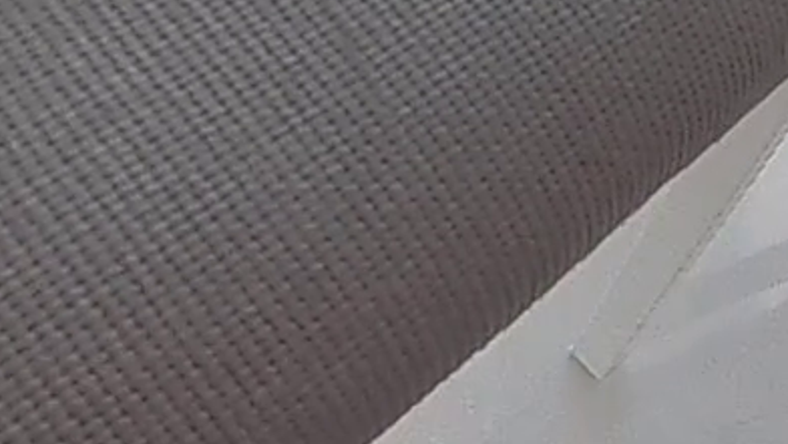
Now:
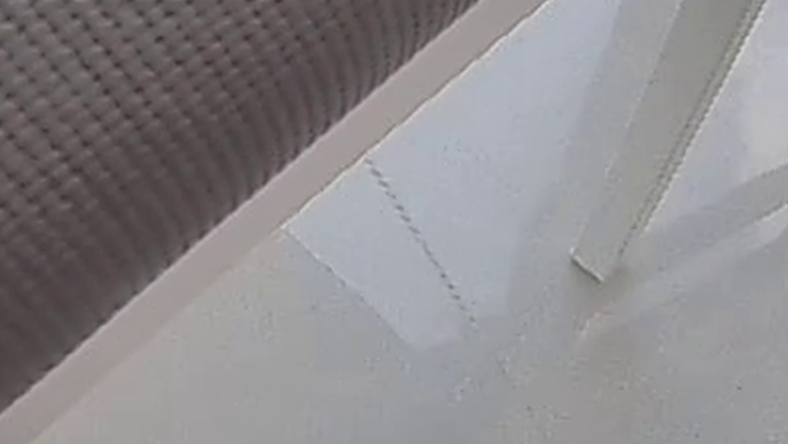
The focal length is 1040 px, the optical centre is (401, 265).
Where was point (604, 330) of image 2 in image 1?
[593, 423]
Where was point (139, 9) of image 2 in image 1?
[239, 372]
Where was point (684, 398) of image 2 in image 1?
out of view
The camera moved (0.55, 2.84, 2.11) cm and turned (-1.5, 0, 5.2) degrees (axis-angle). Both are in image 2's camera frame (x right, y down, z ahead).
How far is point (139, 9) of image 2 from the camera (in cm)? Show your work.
In image 1: (239, 372)
Lens distortion: too large to triangulate
Depth ≈ 7.7 cm
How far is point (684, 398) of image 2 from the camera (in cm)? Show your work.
In image 1: out of view, so can't triangulate
Depth ≈ 54.0 cm
